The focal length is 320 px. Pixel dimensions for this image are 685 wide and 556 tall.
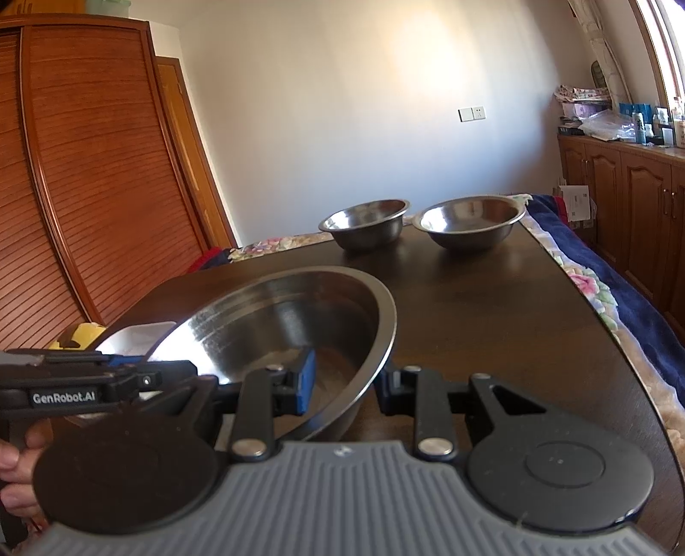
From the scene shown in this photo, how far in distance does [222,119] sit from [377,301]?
243.7 centimetres

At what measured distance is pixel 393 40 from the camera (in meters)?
1.563

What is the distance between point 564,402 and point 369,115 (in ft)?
6.716

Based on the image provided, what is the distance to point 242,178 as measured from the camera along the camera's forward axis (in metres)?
2.223

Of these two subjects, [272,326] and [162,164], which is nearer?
[272,326]

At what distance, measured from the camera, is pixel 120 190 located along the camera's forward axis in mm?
936

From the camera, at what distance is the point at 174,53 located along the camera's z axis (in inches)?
67.71

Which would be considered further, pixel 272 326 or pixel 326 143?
pixel 326 143

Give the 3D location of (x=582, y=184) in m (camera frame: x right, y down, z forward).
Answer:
(1.384, -0.567, 1.411)

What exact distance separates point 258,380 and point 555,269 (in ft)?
0.903

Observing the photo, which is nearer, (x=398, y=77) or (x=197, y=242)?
(x=197, y=242)

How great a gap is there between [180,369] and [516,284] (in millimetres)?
267

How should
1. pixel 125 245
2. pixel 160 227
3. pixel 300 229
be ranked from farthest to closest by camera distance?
1. pixel 300 229
2. pixel 160 227
3. pixel 125 245

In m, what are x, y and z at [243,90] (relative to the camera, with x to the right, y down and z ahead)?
(-0.747, -1.377, 1.897)

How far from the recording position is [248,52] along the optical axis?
5.745ft

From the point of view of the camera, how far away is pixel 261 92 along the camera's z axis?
1887 millimetres

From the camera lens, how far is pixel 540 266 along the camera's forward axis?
25.9 centimetres

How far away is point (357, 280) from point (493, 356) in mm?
104

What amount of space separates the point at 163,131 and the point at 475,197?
1386 mm

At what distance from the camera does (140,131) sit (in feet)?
3.323

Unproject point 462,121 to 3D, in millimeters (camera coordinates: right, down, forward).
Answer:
(726, -1008, 1719)

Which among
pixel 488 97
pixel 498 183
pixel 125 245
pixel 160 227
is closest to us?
pixel 125 245

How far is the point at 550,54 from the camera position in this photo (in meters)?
1.311
